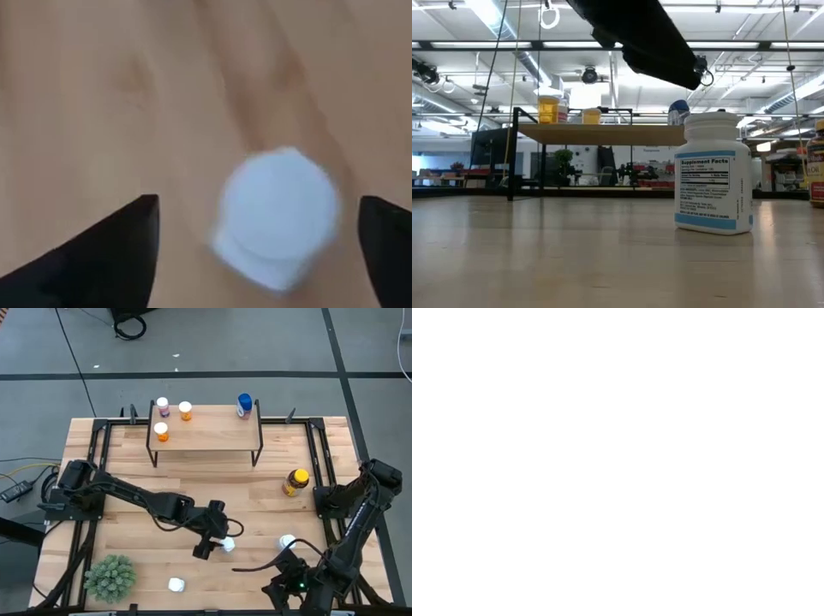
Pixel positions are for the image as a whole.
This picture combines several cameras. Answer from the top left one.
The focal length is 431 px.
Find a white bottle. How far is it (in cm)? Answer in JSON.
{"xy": [277, 220], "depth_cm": 14.6}
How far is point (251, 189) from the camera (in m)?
0.15
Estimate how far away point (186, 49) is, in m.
0.28
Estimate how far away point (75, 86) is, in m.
0.27
